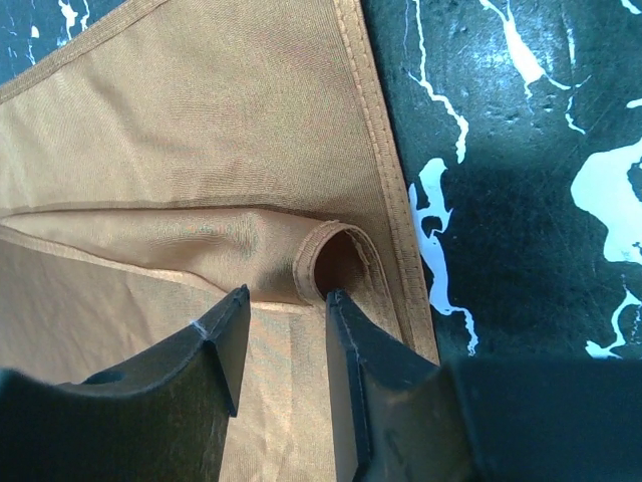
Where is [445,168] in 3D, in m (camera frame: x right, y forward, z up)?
(0.037, 0.131, 0.022)

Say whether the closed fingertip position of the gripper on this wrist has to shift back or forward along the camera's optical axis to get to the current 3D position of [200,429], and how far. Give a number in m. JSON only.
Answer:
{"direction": "back", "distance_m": 0.061}

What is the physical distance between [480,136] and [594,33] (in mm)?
34

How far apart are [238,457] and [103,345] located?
0.373ft

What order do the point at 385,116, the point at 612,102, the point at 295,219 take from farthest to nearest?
the point at 295,219 → the point at 385,116 → the point at 612,102

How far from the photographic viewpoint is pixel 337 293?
134mm

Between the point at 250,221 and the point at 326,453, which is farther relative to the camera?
the point at 326,453

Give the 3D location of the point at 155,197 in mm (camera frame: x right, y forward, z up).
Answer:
(-77, 201, 20)

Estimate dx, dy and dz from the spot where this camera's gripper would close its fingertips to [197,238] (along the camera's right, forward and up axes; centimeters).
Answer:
(-4.2, 4.2, 2.0)

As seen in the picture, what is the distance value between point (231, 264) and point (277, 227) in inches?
1.32

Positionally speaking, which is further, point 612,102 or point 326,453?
point 326,453

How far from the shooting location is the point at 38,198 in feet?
0.84

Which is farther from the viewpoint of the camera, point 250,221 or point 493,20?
point 250,221

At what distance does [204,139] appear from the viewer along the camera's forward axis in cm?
17.4

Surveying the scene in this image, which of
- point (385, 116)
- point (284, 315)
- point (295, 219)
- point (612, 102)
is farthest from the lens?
point (284, 315)

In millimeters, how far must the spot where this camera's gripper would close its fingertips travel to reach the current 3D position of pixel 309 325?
36

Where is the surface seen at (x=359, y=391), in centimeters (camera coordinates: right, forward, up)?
(0.7, 7.8, -2.7)

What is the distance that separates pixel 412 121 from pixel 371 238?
4.1cm

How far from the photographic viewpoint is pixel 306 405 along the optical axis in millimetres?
198

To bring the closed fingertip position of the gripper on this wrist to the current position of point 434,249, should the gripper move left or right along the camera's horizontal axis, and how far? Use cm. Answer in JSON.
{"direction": "right", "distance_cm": 5.0}

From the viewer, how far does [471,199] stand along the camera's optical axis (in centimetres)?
13.1

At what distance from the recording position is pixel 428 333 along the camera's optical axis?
14.8 centimetres

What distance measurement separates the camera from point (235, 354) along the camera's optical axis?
129 millimetres

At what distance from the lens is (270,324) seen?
0.19 m

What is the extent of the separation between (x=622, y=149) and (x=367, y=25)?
0.08 metres

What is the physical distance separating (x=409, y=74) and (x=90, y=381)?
112 mm

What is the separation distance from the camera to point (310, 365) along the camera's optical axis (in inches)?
7.38
